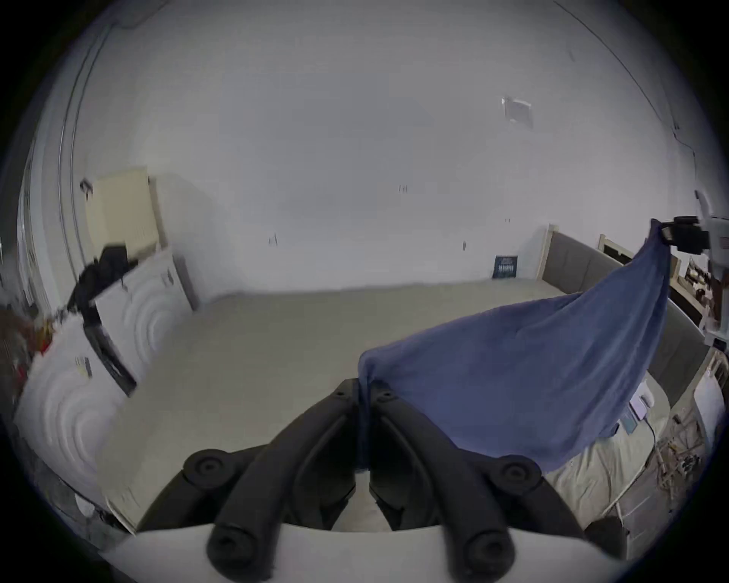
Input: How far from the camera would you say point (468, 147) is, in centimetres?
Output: ~80.1cm
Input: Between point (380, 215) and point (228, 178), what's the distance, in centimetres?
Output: ~76.5cm
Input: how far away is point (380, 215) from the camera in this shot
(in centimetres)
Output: ~94.8cm
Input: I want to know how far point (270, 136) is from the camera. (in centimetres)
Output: ~73.6cm
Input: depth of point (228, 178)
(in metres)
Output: ~0.803m
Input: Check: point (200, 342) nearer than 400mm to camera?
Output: no
